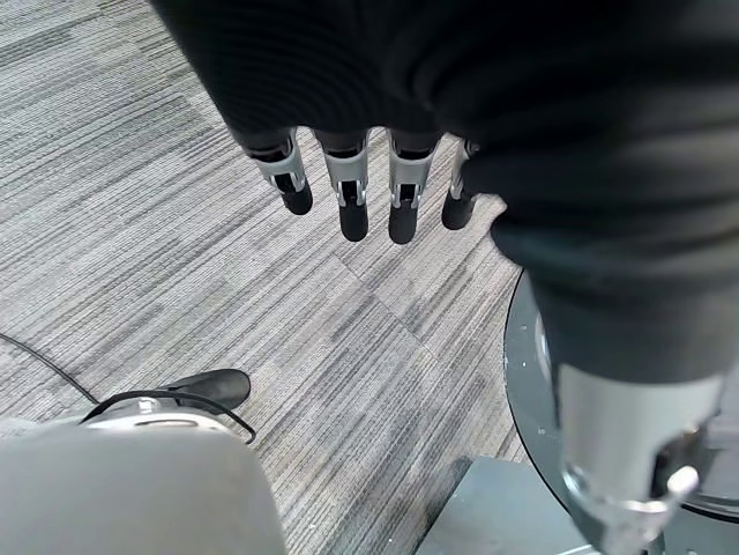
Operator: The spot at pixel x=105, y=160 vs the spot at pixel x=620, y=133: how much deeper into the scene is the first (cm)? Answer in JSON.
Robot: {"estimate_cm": 51.5}
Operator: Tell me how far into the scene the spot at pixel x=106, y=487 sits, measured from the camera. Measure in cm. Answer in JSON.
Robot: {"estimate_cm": 13.1}
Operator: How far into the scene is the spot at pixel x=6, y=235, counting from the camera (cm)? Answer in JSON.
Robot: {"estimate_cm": 49.4}
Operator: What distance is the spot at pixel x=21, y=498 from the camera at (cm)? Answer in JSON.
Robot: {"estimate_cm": 11.9}
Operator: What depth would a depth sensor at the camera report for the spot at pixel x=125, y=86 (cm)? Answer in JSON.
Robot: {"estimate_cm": 59.7}
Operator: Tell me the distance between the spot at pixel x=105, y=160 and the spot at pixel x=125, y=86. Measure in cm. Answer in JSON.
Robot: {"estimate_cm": 14.0}
